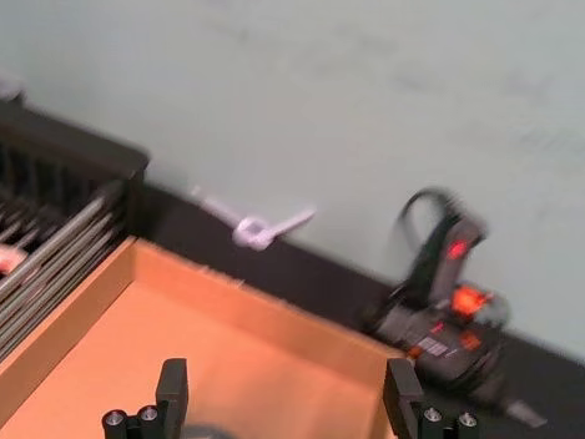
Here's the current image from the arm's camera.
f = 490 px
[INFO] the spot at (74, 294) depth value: 0.28 m
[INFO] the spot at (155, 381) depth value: 0.29 m
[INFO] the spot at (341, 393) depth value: 0.32 m
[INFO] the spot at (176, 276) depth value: 0.33 m
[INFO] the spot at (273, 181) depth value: 0.40 m
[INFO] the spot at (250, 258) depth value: 0.40 m
